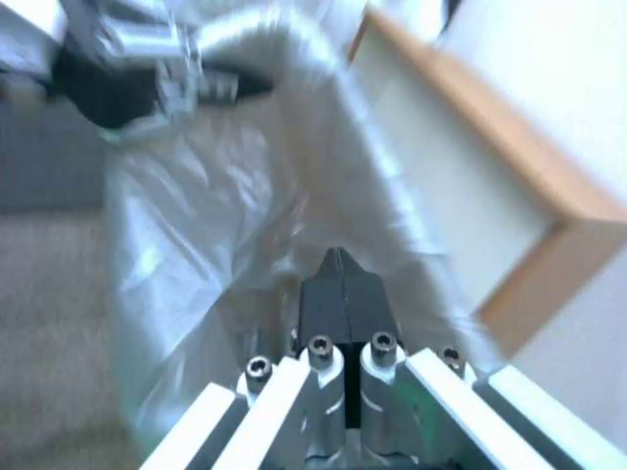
the spot at pixel x=18, y=382 camera range (millimetres):
407
the spot at pixel x=500, y=122 camera range (millimetres):
512
the spot at pixel x=420, y=21 camera range (millimetres):
689
